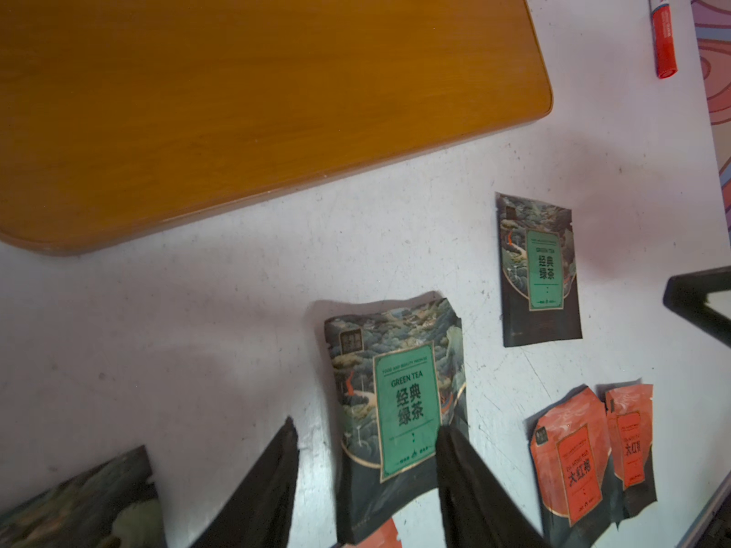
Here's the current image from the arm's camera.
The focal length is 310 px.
Along the viewing direction, how far away is the point at <193, 79> in centimetres? Use a full sentence.
Along the camera's viewing axis, the point at <193, 79> is 10.6 centimetres out.
Along the viewing direction, how far away is the point at <269, 424> in centimetres? Use a full sentence.
Along the camera's viewing axis, the point at <269, 424> is 11.9 centimetres out.
Along the viewing direction, how far away is the point at <710, 306> in centimetres? Use a full sentence.
Along the camera's viewing axis, the point at <710, 306> is 15.1 centimetres out.
Along the viewing direction, how far away is the point at <417, 177> in centimetres? Use a full sentence.
Along the camera's viewing axis, the point at <417, 177> is 16.4 centimetres out.
Along the viewing direction, how far away is the point at <144, 50> in centimetres? Use a full sentence.
Along the camera's viewing axis, the point at <144, 50> is 10.0 centimetres out.
Along the viewing direction, how far away is the point at <406, 343> in centimetres? Use a full sentence.
Along the camera's viewing axis, the point at <406, 343> is 14.5 centimetres out.
Judge whether the point at <6, 56> lies more than 20 centimetres away from the camera. Answer yes or no.
no
